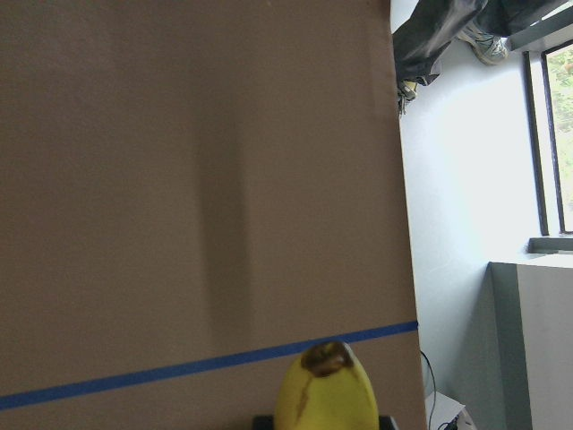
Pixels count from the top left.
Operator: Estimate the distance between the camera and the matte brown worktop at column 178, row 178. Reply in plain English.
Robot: I'd estimate 35.4 centimeters.
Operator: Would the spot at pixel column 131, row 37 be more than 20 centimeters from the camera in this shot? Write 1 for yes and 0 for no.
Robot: 1
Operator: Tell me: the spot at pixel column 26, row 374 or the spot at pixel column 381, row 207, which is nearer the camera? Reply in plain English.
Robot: Going with the spot at pixel column 26, row 374.
